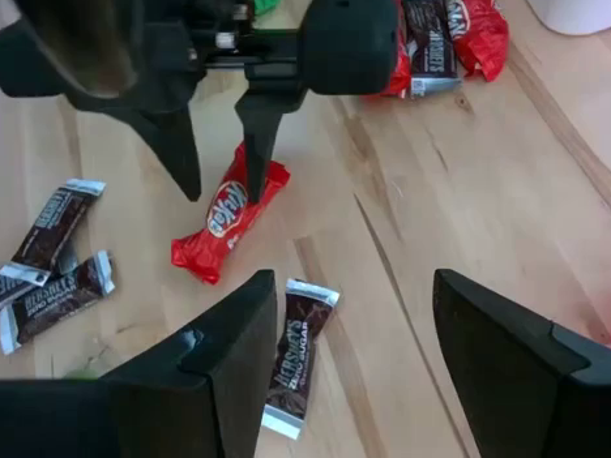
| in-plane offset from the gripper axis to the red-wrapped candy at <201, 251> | left: 80 millimeters, then down: 45 millimeters |
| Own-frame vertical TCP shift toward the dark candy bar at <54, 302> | down |
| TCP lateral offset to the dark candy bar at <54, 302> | left: 176 millimeters |
